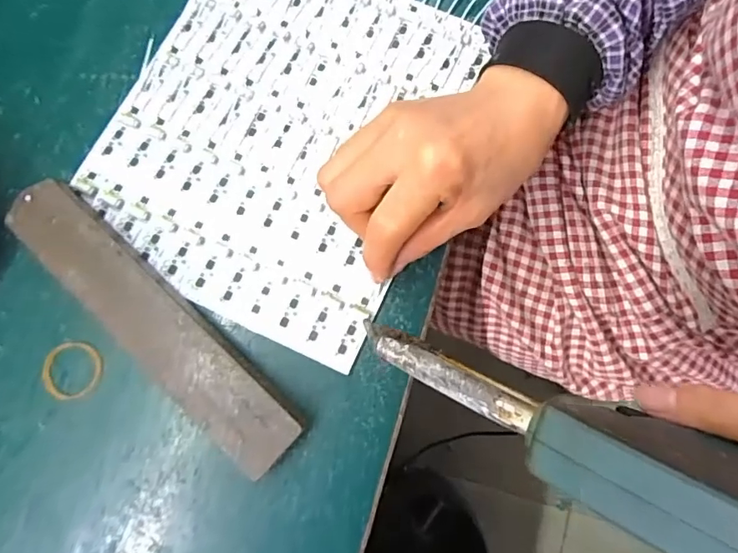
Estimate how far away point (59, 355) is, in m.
0.266
